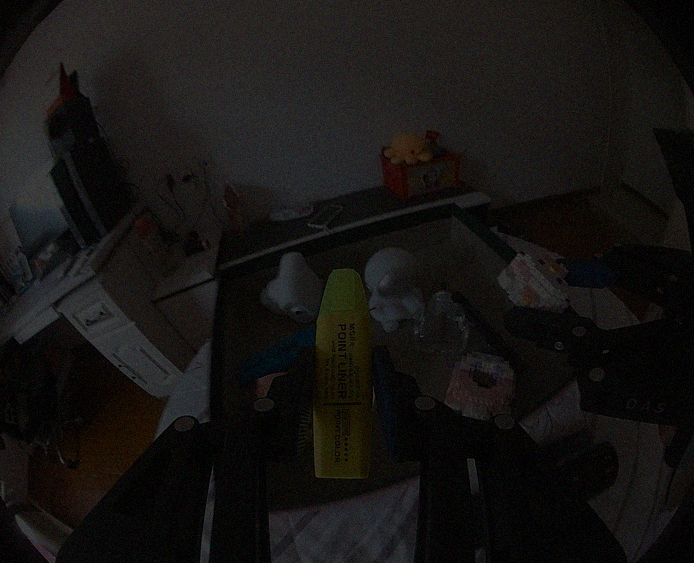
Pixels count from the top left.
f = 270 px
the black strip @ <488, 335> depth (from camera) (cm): 19.5
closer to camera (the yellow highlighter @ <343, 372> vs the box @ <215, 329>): yellow highlighter
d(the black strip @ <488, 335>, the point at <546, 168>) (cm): 205.7
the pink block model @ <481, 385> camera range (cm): 15.7
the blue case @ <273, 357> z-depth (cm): 21.6
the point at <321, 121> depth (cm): 95.7
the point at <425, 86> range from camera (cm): 94.4
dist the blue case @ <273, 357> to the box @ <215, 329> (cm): 5.5
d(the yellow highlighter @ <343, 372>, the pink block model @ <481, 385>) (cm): 11.6
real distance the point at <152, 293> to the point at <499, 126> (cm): 191.1
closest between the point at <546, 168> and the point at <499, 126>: point at <499, 126>
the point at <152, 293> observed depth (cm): 84.3
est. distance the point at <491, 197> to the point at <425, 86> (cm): 83.9
